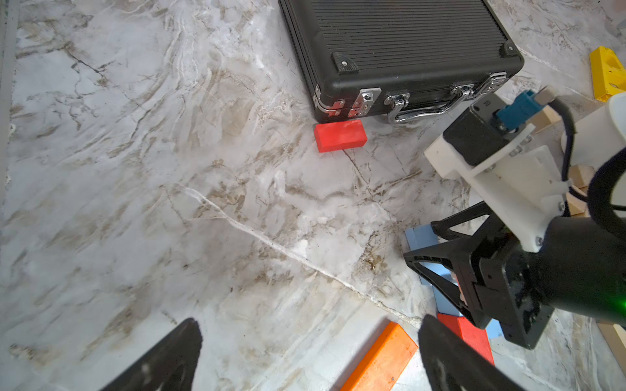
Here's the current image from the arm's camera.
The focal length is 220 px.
- camera range to the spot at pixel [336, 319]: 0.220 m.
- the spot at pixel [550, 93] distance from viewpoint: 0.114 m.
- direct distance the spot at pixel [463, 311]–the spot at pixel [431, 271]: 0.041 m.
